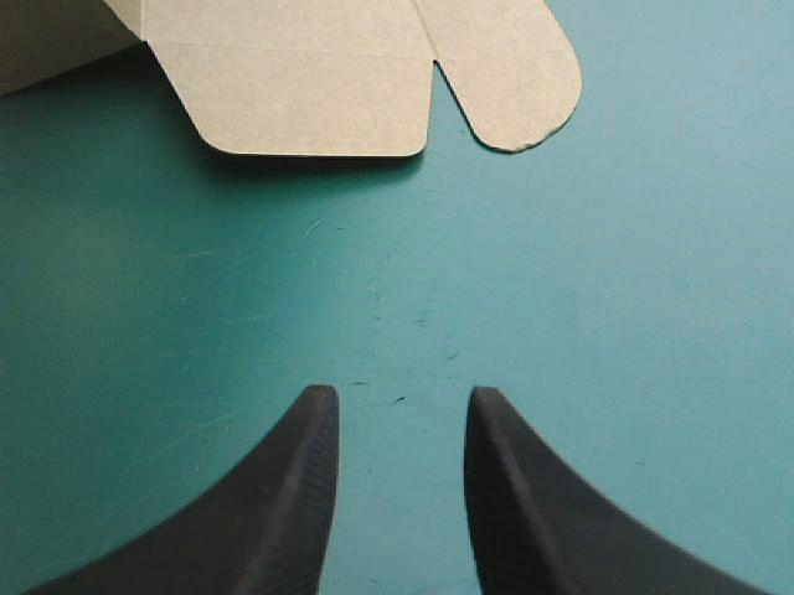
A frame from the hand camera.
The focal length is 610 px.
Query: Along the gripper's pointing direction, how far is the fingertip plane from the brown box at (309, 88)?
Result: 28.1 cm along the approach axis.
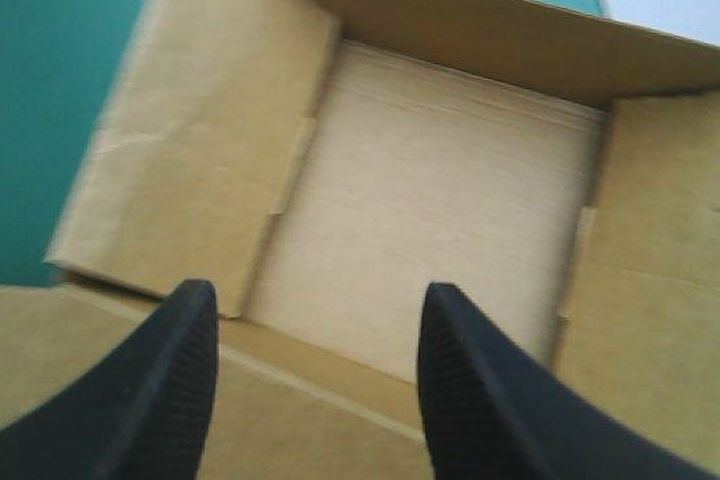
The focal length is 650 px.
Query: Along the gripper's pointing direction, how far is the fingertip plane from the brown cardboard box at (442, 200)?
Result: 23.5 cm along the approach axis.
